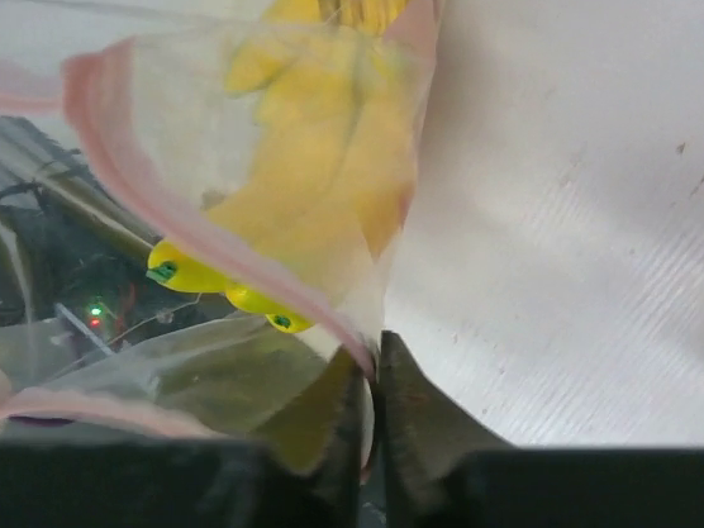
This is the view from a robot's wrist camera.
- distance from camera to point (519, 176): 32.6 centimetres
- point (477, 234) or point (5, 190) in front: point (477, 234)
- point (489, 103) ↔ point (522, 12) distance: 5.4 centimetres
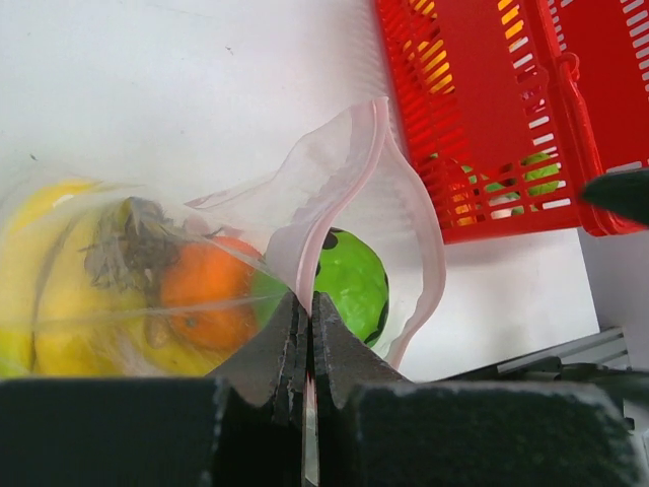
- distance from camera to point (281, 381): 7.7 centimetres
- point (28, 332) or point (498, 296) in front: point (28, 332)
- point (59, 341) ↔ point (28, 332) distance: 2.8 centimetres
